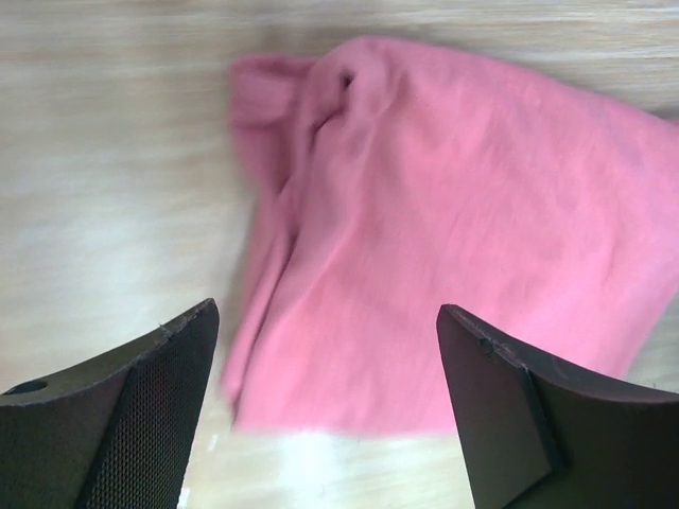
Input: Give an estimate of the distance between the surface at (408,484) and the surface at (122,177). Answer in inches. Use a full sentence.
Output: The distance of the surface at (408,484) from the surface at (122,177) is about 11.4in.
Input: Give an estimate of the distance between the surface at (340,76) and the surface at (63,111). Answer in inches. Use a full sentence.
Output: The distance of the surface at (340,76) from the surface at (63,111) is about 4.5in.
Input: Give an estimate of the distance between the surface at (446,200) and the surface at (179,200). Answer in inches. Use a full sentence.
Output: The distance of the surface at (446,200) from the surface at (179,200) is about 5.1in.
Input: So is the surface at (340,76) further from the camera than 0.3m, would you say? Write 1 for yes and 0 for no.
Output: 0
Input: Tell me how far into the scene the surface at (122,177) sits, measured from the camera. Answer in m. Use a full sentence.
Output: In camera coordinates, the surface at (122,177) has a depth of 0.185m.
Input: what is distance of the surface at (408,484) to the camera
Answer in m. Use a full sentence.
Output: The range from the camera to the surface at (408,484) is 0.317m.
